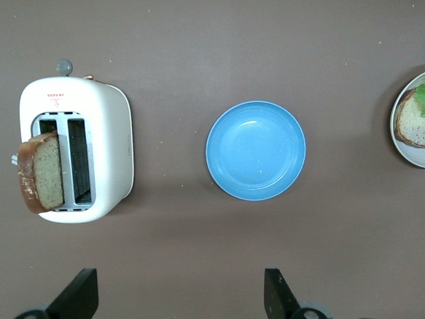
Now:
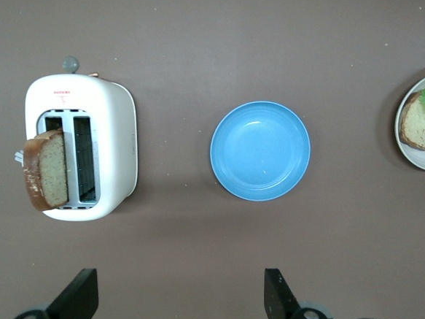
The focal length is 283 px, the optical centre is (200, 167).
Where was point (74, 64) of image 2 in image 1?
[68, 67]
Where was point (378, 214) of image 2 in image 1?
[375, 212]
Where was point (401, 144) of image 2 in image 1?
[396, 142]
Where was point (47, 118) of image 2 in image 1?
[41, 121]
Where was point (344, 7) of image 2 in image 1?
[337, 6]
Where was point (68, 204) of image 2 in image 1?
[64, 206]
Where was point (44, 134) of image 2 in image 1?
[39, 137]
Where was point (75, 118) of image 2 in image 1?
[69, 121]
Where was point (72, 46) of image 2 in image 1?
[67, 49]
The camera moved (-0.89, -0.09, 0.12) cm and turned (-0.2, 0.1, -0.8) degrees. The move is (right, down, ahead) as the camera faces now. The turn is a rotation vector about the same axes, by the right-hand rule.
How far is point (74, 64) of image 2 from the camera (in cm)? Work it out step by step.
Same point in image 1: (68, 67)
Lens distortion: small
With the camera's turn undone = (68, 67) rotated by (0.2, -0.1, 0.8) degrees = (69, 64)
Shift in x = 69 - 74 = -5 px, too small to triangulate
Depth ~ 42.1 cm
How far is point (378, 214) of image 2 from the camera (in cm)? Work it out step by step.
Same point in image 1: (375, 212)
Lens distortion: small
With the camera's turn undone = (375, 212) rotated by (0.2, -0.1, 0.8) degrees = (374, 213)
Shift in x = 374 - 378 = -4 px, too small to triangulate
Depth ~ 60.4 cm
